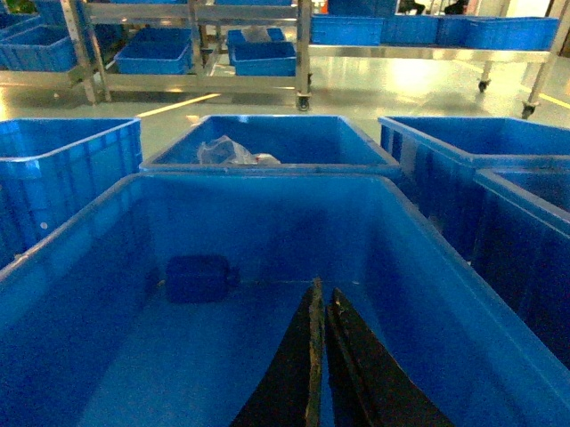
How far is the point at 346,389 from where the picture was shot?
72mm

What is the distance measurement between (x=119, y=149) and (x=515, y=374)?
80.1 centimetres

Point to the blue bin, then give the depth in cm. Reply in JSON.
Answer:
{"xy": [53, 294], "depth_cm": 27.3}

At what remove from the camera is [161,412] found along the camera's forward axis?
1.059ft

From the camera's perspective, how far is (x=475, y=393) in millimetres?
217

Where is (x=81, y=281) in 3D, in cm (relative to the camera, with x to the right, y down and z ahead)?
(-18.2, 5.1, 31.0)

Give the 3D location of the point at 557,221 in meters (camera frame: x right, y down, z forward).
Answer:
(0.241, -0.002, 0.325)

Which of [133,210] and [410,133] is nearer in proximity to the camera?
[133,210]

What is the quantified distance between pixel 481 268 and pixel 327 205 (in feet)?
0.720

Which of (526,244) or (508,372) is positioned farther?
(526,244)

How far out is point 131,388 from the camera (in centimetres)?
34.4

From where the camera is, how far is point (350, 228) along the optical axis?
18.34 inches

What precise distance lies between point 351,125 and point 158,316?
542 millimetres

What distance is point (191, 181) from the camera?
0.446m

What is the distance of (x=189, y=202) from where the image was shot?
0.456 m

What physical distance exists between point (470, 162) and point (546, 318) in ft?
0.705

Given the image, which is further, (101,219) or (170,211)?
(170,211)

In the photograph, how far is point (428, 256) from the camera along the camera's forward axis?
28.8 centimetres
